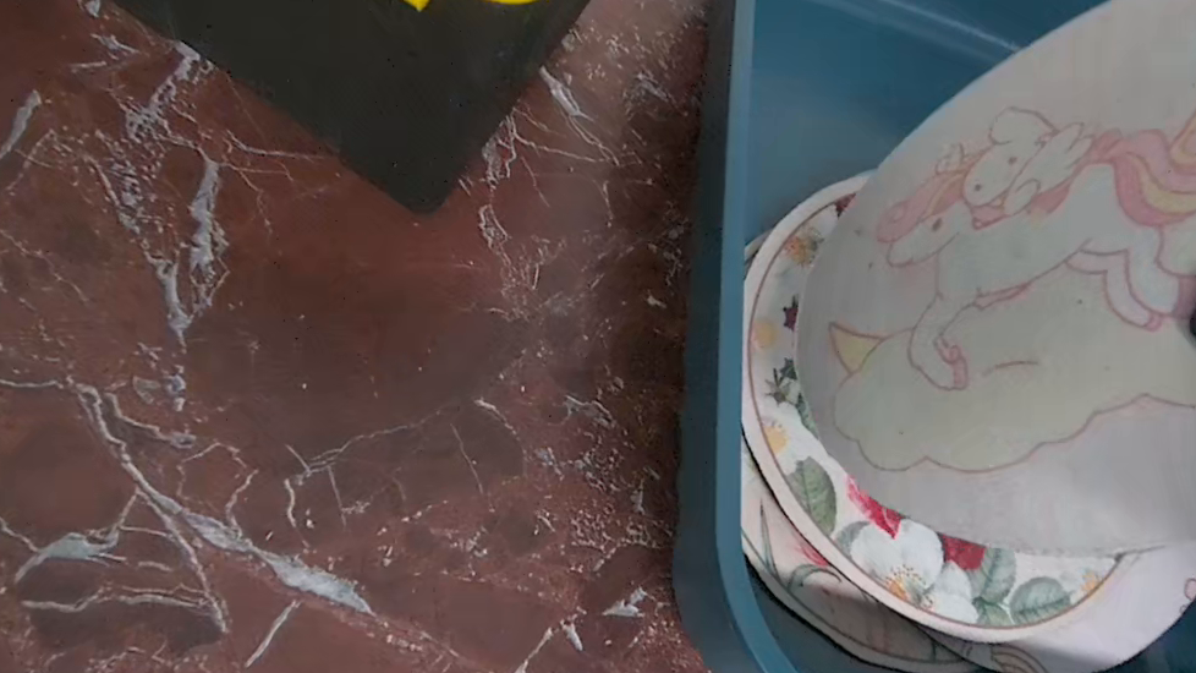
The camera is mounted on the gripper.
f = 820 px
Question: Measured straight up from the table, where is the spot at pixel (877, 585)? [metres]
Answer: It's 0.017 metres up.

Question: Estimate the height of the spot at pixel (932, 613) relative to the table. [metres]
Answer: Its height is 0.018 metres.

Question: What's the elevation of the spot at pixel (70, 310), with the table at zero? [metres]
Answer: It's 0.000 metres up.

